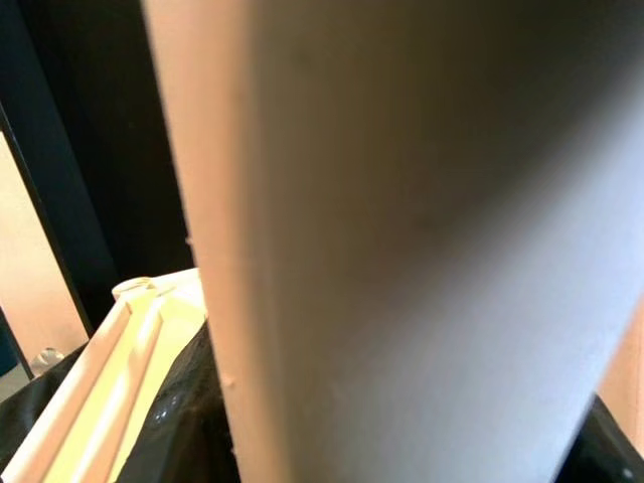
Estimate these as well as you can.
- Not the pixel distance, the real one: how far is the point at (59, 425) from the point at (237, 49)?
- 415 mm
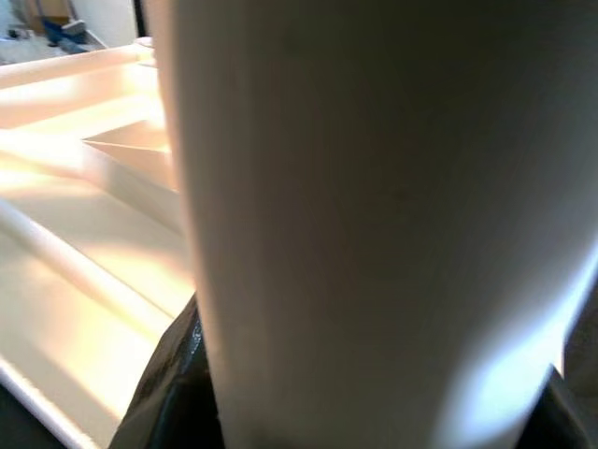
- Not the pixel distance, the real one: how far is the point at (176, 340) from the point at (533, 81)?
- 63 mm
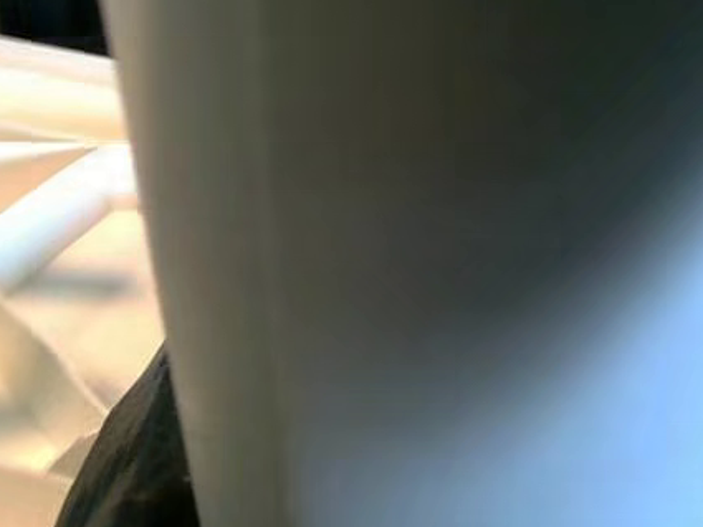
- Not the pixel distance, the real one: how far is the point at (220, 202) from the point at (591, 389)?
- 32 mm
